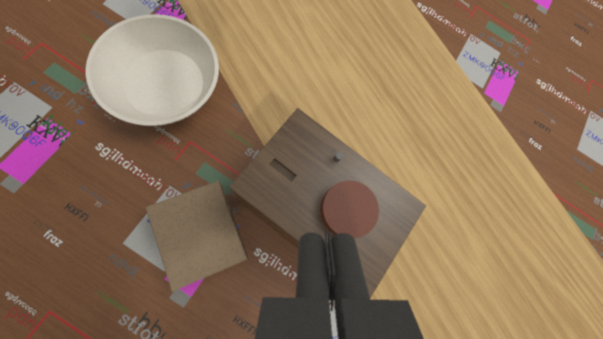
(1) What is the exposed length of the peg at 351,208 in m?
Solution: 0.008 m
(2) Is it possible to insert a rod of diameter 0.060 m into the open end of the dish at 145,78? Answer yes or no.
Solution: yes
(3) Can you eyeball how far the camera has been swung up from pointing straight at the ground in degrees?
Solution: 16 degrees
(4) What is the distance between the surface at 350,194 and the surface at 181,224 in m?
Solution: 0.123 m
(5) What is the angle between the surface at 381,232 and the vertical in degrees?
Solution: 90 degrees
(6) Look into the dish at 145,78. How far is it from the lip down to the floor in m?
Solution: 0.023 m
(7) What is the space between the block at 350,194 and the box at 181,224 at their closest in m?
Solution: 0.007 m
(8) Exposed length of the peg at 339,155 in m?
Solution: 0.008 m
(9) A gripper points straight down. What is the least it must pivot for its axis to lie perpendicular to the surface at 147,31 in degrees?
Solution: 59 degrees
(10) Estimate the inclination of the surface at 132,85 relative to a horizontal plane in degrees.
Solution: 0 degrees
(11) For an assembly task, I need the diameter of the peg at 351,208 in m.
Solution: 0.035 m
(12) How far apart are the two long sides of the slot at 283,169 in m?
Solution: 0.006 m
